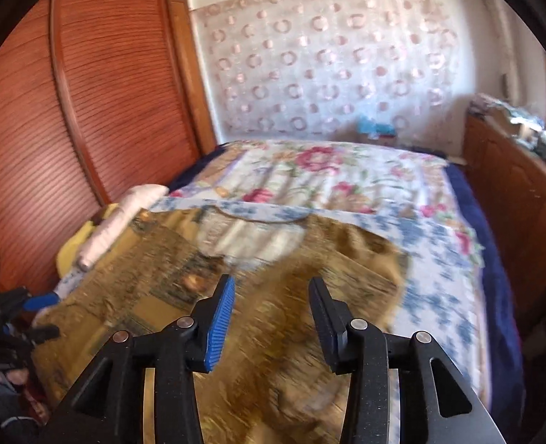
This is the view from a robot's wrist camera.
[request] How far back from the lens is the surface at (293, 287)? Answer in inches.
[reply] Depth: 9.7 inches.
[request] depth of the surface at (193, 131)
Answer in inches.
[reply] 49.8 inches, roughly.
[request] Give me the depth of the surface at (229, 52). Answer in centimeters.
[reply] Close to 162.5 centimeters.
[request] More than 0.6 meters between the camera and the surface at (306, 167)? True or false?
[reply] true
